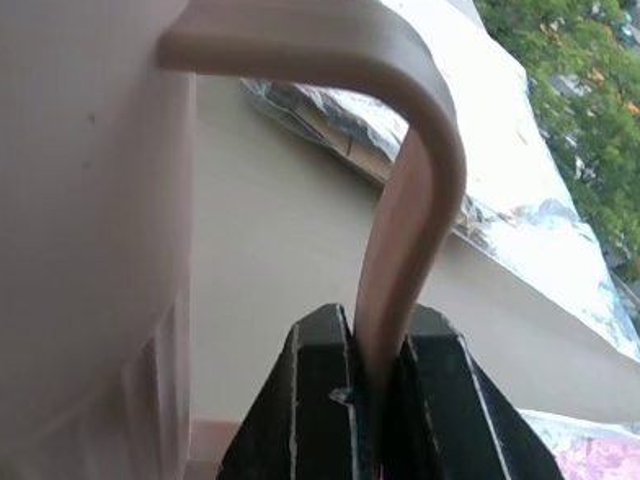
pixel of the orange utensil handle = Not found
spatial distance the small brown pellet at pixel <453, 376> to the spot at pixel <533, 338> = Not in the image
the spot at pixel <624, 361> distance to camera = 42.3 cm
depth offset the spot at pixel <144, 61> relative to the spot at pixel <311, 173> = -29.5 cm
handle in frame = Yes
